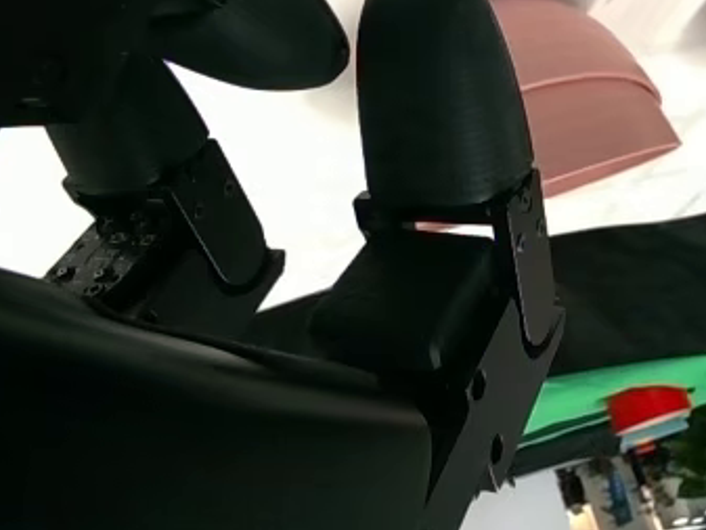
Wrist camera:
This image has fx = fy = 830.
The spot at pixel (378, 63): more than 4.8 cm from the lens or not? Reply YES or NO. YES.
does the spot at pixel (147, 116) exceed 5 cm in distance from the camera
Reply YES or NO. YES.
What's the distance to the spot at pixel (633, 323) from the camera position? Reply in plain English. I'd estimate 85.5 cm.
